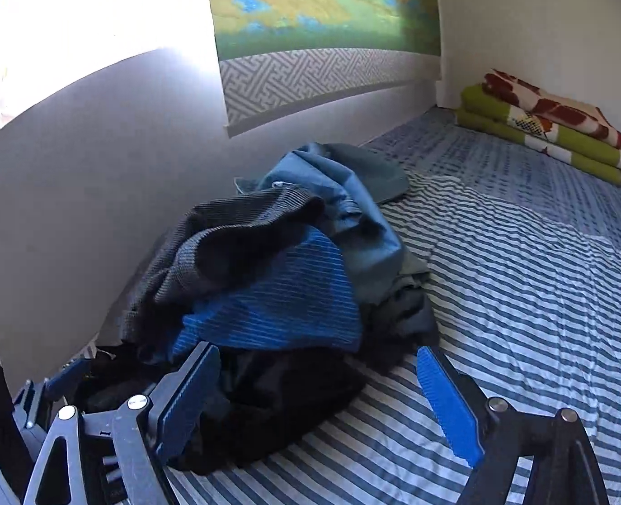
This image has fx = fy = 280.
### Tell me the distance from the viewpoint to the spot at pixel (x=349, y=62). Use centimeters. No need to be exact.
67

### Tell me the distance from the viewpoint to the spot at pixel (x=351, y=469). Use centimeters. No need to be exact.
22

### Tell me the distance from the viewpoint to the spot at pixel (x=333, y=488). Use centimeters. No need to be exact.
20

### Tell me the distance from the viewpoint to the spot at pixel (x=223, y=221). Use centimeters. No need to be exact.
28

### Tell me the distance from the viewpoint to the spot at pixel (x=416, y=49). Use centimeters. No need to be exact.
96

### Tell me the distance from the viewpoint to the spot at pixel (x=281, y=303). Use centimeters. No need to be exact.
24

